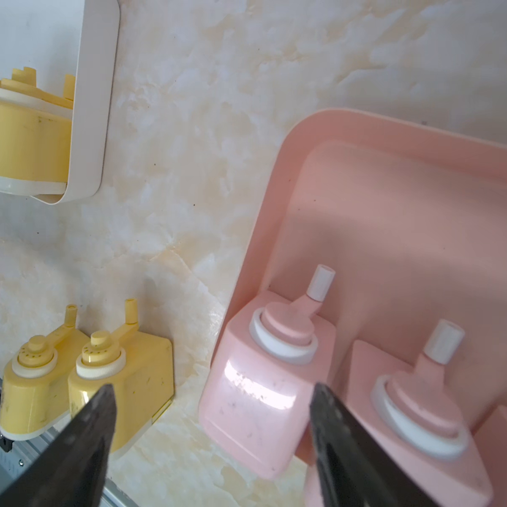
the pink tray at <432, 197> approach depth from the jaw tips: 9.2 cm.
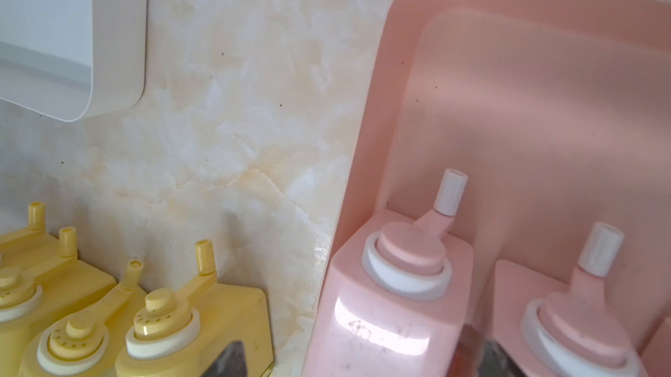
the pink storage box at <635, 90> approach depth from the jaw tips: 9.1 cm.
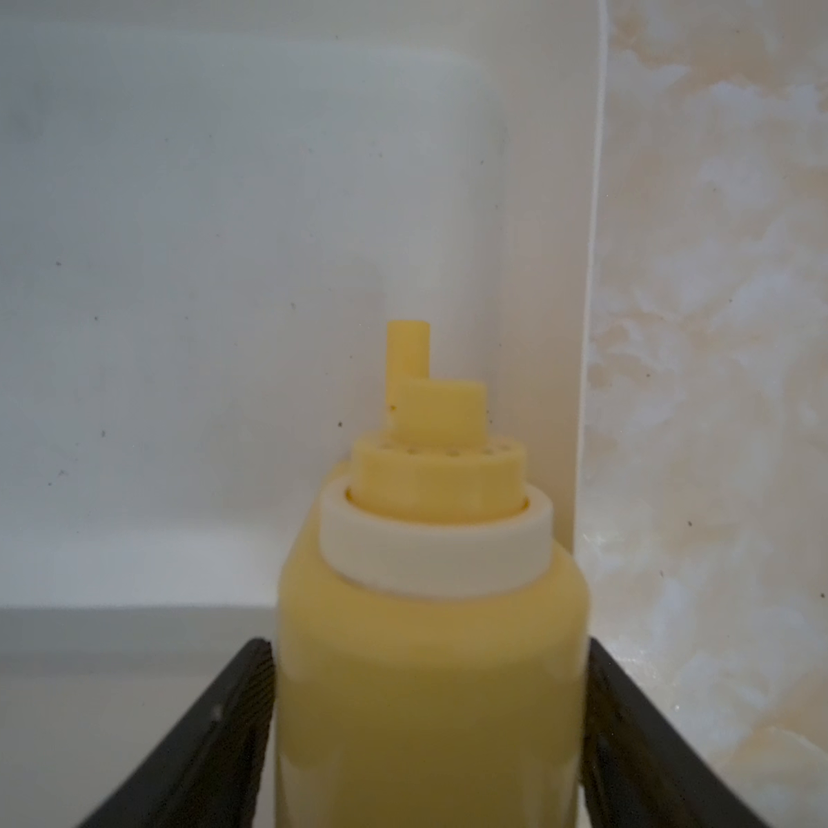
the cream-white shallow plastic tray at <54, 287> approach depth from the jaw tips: 6.0 cm.
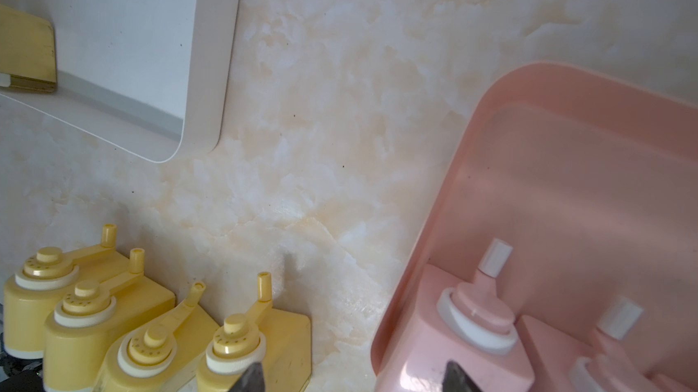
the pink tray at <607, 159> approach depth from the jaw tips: 8.8 cm.
